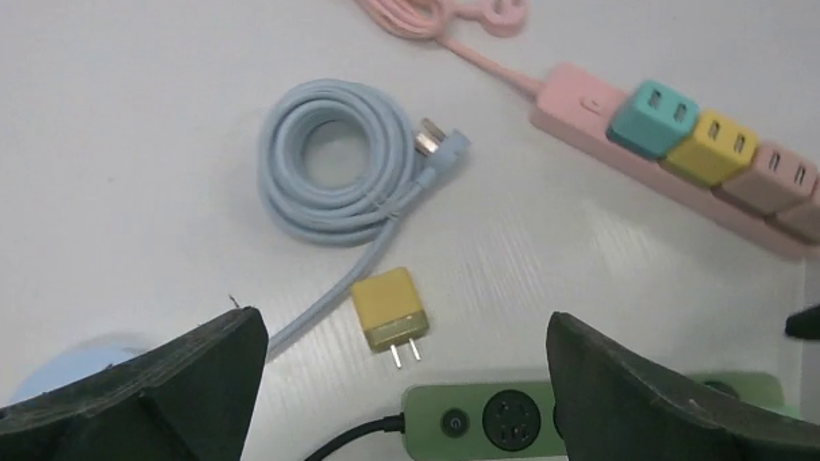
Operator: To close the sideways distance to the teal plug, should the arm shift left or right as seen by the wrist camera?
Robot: right
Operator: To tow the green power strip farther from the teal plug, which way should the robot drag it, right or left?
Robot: left
